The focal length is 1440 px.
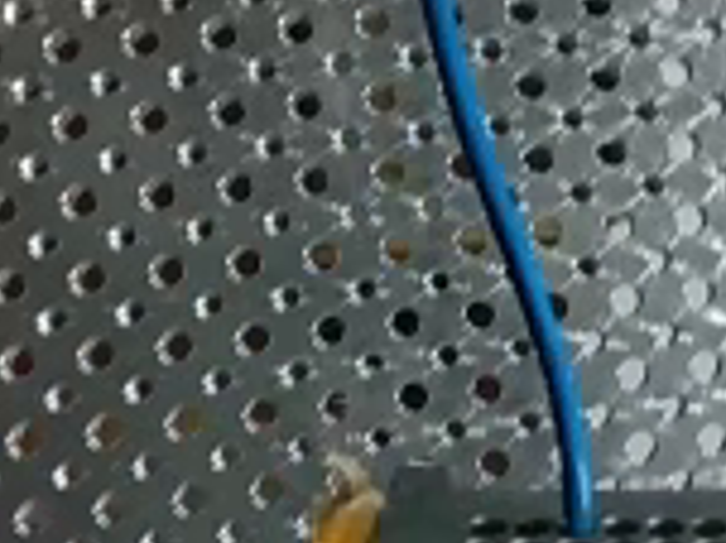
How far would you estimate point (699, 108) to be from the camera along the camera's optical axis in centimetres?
38.5

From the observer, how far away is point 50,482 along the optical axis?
0.393 metres

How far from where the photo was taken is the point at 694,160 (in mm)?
384

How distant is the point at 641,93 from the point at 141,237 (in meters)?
0.138

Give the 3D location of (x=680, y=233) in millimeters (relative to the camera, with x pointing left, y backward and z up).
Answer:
(-85, -383, 11)

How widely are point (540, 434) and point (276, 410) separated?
7.1 centimetres

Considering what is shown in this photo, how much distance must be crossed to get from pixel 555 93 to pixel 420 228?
51mm

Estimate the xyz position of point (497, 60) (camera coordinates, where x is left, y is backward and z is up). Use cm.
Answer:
(-3.6, -39.0, 5.7)

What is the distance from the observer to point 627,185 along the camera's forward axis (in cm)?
38.5

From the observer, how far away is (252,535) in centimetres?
38.8

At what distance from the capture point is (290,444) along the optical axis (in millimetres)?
389

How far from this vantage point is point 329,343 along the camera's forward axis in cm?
39.2

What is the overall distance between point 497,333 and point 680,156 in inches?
2.74

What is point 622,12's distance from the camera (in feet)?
1.273

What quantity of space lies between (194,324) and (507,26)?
114mm

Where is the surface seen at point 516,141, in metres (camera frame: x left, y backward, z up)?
(-0.041, -0.388, 0.035)

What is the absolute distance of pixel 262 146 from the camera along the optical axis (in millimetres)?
396

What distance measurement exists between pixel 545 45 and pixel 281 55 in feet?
0.229
